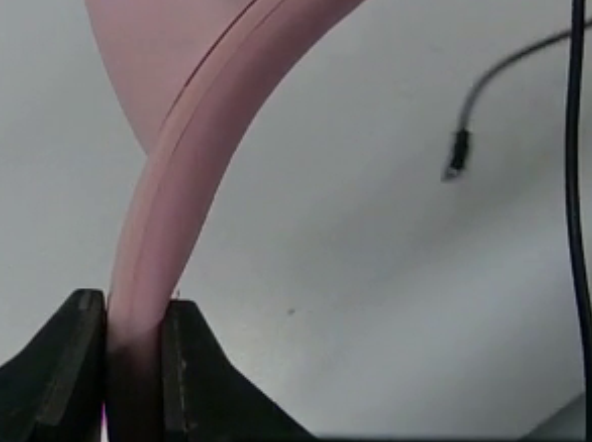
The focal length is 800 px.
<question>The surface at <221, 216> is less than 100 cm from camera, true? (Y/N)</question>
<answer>Y</answer>
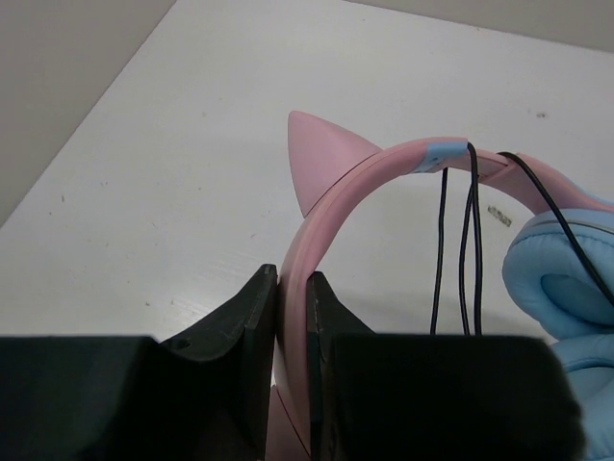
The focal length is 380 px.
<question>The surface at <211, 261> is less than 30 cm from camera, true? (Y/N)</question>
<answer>N</answer>
